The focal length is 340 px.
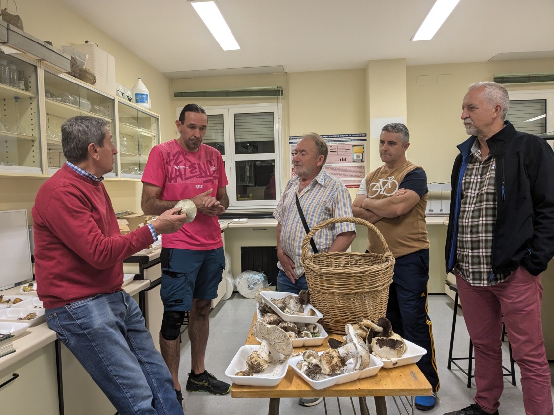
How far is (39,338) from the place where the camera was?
1.26m

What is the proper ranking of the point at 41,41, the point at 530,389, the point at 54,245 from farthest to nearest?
the point at 41,41 → the point at 530,389 → the point at 54,245

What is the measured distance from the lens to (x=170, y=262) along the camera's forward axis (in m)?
1.87

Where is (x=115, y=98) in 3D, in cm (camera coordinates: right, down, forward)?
(-132, -89, 276)

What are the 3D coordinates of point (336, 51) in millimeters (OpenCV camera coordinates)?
(674, -1771, 3816)

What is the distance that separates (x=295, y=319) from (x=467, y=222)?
1.08 m

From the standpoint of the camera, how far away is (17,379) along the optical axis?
1.22m

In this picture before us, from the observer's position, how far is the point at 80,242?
1.15 meters

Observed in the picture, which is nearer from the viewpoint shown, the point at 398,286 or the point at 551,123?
the point at 398,286

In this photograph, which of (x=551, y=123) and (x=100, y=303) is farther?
(x=551, y=123)

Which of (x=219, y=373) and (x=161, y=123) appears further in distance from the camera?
(x=161, y=123)

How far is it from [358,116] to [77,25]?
3.19 metres

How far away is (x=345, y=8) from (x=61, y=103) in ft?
7.67

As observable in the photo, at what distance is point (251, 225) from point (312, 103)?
5.99ft

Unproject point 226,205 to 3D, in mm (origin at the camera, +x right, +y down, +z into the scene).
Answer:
(-324, -11, 2176)

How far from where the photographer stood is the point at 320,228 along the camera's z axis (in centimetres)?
128

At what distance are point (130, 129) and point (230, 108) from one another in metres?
1.76

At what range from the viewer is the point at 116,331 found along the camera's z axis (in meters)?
1.27

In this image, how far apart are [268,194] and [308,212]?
2982mm

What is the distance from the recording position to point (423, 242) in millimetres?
1869

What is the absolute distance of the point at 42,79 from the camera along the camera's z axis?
1.97 m

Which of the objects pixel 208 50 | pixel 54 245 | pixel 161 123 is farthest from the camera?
pixel 161 123

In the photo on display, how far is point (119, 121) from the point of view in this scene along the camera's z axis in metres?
2.90
